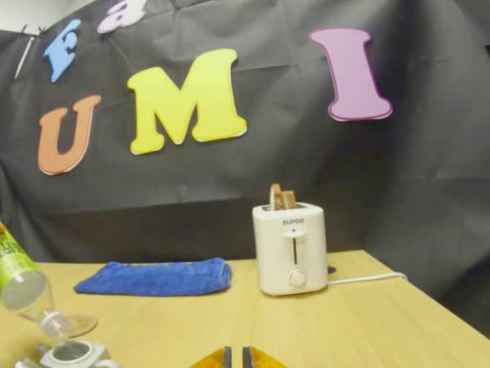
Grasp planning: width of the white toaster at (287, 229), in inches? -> The real width of the white toaster at (287, 229) is roughly 4.7 inches.
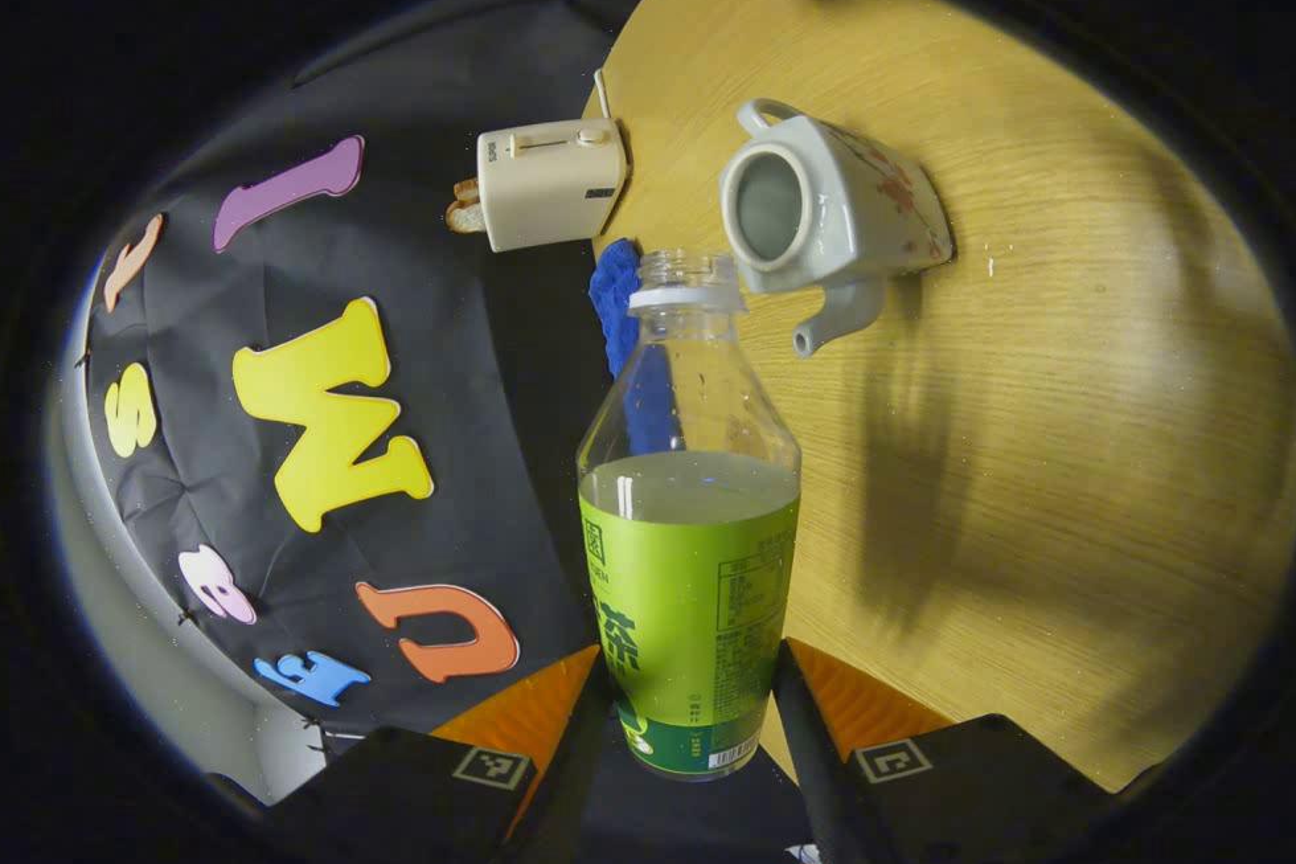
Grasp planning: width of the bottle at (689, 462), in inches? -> The real width of the bottle at (689, 462) is roughly 2.0 inches.
